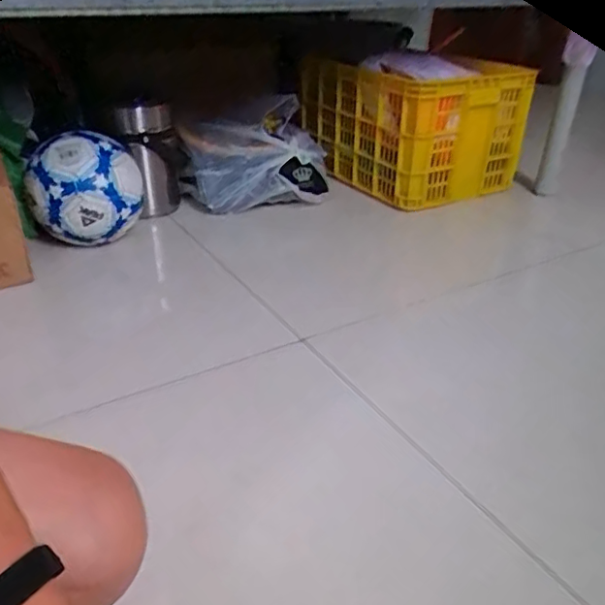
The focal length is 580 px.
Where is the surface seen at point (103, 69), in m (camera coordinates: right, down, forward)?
(-0.385, -0.450, 1.118)

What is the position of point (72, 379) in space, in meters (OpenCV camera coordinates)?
(-0.387, 0.129, 0.972)

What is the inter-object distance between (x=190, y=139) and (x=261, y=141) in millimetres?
146

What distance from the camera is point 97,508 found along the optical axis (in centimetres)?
39.6

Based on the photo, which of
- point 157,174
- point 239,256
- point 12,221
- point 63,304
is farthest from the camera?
point 239,256

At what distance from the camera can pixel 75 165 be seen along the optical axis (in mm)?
939

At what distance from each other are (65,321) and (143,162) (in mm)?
337

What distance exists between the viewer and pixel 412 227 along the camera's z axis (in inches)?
49.42

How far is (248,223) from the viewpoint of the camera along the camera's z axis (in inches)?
51.51

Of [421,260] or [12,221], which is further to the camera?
[421,260]

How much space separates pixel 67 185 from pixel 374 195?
2.145 ft

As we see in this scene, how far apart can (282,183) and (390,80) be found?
0.942ft

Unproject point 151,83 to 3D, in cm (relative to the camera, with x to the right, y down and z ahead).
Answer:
(-29.0, -42.0, 111.3)

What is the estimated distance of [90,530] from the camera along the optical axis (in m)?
0.386

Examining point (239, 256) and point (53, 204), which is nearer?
point (53, 204)

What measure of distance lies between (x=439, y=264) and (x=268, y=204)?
0.398 meters

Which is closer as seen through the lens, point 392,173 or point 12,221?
point 12,221

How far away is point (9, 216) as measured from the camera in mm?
881

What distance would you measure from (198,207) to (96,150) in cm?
32.6

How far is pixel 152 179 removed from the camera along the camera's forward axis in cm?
116.5

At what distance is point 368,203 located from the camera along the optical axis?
4.341 feet

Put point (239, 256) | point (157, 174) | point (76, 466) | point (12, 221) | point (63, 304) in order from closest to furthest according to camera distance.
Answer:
point (76, 466), point (12, 221), point (63, 304), point (157, 174), point (239, 256)

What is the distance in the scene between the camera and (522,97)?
1124mm
